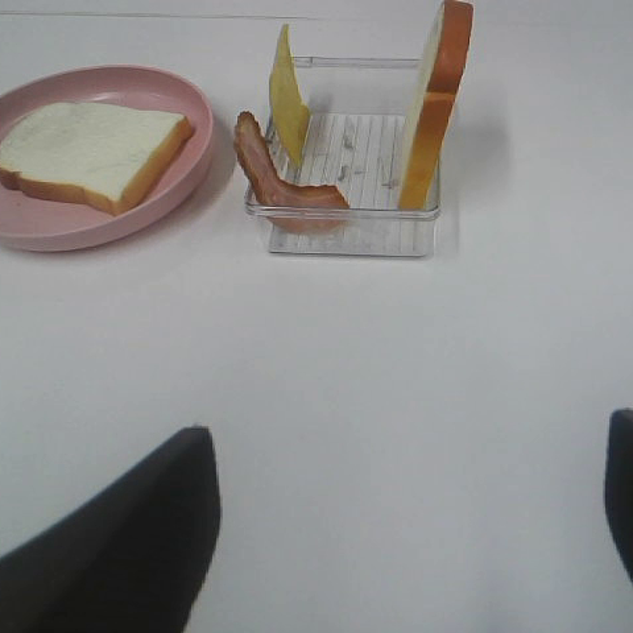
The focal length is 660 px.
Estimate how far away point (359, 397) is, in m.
0.40
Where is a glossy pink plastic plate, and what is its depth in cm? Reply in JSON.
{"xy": [25, 223], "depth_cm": 48.8}
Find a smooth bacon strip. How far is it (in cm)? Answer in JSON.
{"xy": [272, 190], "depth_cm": 45.0}
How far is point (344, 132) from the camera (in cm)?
56.5
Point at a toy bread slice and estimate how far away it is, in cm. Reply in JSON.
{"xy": [95, 154], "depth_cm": 50.5}
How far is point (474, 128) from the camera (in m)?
0.57
